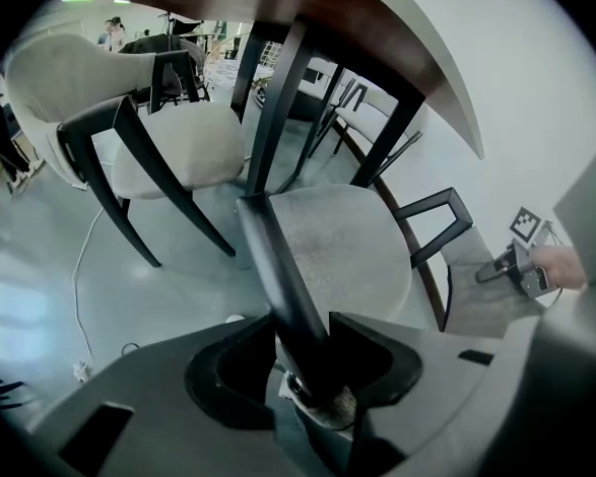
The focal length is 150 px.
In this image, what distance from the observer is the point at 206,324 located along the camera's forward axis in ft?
1.668

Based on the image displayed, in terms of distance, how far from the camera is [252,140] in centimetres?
99.2

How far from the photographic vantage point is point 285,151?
1.057 m

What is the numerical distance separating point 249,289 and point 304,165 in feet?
2.989

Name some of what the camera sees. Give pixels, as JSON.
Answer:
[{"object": "seat", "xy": [336, 248]}]

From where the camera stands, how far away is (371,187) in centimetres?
124.8

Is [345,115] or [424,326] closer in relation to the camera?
[345,115]

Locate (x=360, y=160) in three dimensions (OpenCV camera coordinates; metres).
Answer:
(0.612, -0.760, 1.337)

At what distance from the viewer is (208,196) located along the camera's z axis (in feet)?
2.353

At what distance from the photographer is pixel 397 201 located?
111.9 cm

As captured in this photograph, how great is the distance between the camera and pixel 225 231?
0.683 m

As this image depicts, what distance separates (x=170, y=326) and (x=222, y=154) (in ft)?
2.118

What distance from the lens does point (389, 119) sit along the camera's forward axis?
0.976ft

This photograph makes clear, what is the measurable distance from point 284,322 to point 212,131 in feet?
1.533

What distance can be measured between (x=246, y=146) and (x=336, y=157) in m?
0.778

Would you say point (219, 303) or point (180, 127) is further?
point (219, 303)

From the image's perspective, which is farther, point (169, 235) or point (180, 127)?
point (169, 235)

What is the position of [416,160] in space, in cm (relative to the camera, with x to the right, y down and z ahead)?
(87.9, -57.7, 89.2)
